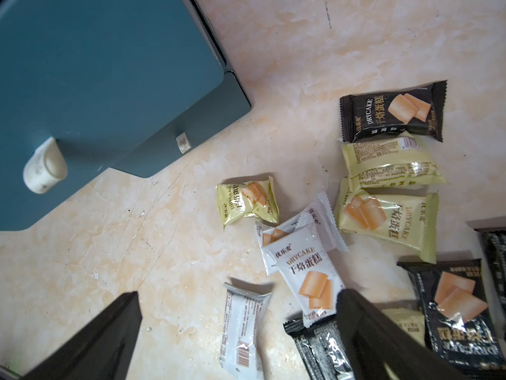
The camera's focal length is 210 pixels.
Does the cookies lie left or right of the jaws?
right
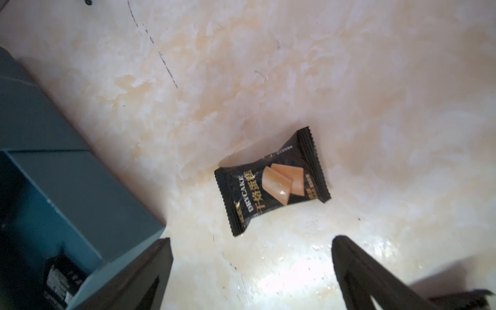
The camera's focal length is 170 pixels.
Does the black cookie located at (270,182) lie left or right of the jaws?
right
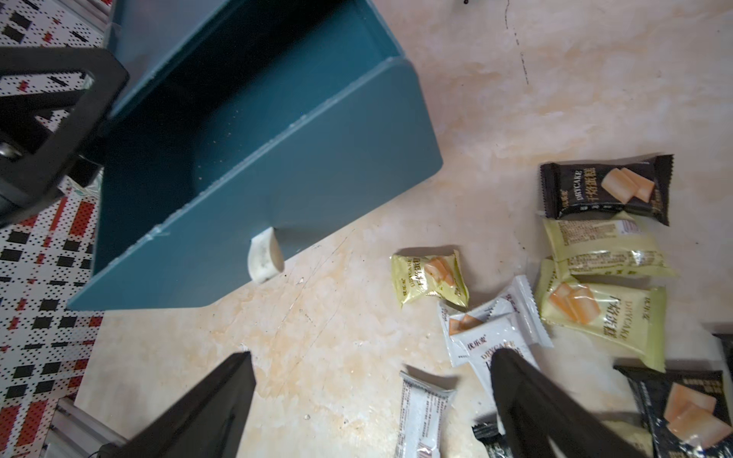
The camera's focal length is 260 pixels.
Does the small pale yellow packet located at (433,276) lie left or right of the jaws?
right
